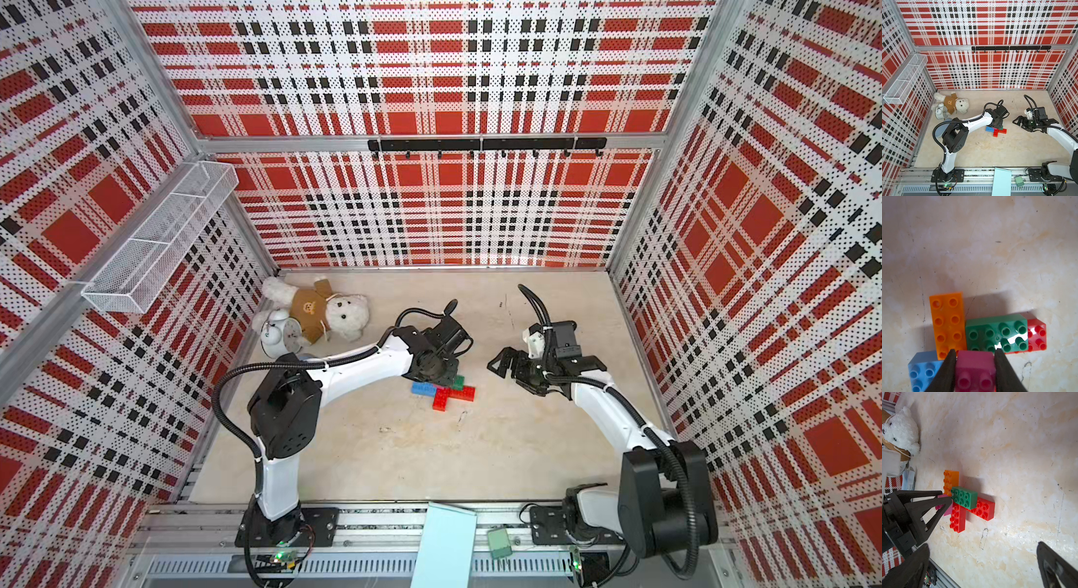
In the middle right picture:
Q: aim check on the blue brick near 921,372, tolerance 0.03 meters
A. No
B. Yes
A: A
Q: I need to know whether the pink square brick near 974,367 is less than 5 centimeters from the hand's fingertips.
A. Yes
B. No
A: A
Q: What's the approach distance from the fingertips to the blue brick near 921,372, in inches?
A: 0.2 inches
